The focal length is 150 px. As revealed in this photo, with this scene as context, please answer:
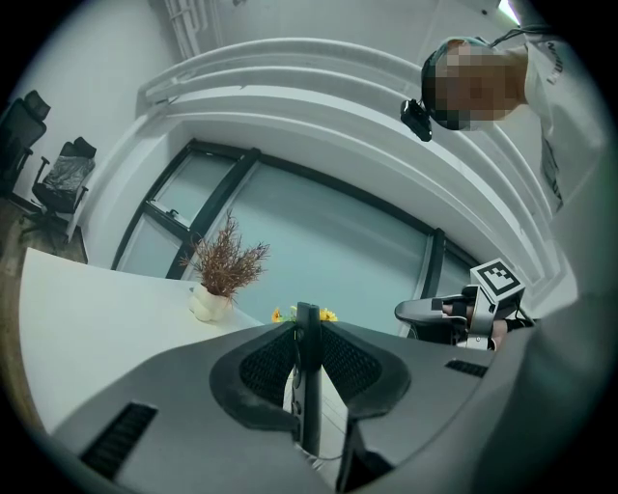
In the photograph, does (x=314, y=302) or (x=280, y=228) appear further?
(x=280, y=228)

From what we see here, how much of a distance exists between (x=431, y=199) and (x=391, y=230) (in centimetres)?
35.9

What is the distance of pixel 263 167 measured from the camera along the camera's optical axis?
113.8cm

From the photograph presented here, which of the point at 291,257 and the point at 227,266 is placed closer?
the point at 227,266

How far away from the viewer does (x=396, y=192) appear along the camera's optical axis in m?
0.897

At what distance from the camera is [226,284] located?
0.356 metres

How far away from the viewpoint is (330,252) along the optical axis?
3.192 feet

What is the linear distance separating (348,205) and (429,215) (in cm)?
63.3

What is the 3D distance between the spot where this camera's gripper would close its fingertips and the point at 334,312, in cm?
86.1

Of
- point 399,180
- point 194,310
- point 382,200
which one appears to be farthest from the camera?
point 382,200

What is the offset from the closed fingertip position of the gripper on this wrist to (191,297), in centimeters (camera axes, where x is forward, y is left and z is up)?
(22.2, 33.5, -8.6)

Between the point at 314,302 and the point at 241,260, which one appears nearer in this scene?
the point at 241,260

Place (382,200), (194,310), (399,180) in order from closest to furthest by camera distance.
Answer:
1. (194,310)
2. (399,180)
3. (382,200)

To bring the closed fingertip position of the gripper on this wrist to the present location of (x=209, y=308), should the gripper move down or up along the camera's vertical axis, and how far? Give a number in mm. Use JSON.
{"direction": "down", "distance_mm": 104}

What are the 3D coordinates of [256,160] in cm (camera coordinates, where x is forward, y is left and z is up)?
(110.8, 45.0, 75.3)

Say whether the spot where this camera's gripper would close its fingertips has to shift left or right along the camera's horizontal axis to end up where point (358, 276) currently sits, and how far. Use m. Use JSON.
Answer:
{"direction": "right", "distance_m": 0.326}

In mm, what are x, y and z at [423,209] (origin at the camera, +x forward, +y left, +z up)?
(891, -838, 280)

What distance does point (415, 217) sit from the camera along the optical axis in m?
0.997

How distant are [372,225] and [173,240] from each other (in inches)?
62.46

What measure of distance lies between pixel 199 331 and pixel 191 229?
36.24 inches

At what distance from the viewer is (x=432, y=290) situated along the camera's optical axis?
0.826 m

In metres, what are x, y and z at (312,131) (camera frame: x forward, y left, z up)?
(0.811, -0.024, 0.766)

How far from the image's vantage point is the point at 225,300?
14.13 inches

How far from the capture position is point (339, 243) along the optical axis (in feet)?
3.247

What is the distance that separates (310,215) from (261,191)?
1.453 ft

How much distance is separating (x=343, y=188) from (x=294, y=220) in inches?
17.55

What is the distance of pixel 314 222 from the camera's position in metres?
1.022
